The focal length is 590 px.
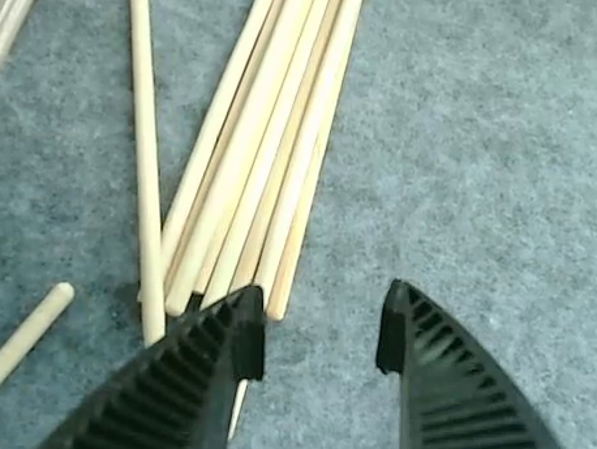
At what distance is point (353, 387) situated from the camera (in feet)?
0.545

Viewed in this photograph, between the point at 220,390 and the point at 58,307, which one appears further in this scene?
the point at 58,307

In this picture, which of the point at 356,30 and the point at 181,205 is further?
the point at 356,30

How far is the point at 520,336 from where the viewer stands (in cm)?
18.4

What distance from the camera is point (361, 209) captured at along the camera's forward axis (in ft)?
0.597

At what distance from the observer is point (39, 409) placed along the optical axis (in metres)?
0.144

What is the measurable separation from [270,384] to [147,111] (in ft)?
0.276

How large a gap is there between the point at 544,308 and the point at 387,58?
98 mm

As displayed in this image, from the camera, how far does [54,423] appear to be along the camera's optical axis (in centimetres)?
14.4

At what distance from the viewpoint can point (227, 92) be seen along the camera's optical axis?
17.8 centimetres

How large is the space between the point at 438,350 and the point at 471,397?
1.2 cm

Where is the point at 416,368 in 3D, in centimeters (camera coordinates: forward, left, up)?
(10.0, -2.0, -2.4)

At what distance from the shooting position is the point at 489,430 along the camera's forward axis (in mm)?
86

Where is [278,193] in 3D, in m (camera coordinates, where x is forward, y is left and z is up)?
(0.175, 0.006, 0.009)

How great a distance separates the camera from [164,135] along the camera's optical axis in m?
0.172

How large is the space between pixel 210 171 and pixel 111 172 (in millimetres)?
27

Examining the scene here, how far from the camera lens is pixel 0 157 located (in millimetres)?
158

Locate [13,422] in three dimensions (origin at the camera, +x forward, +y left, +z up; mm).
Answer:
(142, 67, -46)

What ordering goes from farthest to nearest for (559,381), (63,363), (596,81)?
(596,81)
(559,381)
(63,363)

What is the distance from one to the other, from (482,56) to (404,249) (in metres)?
0.084

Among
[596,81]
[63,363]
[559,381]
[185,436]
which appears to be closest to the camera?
[185,436]

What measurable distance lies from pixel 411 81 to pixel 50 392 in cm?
14.5
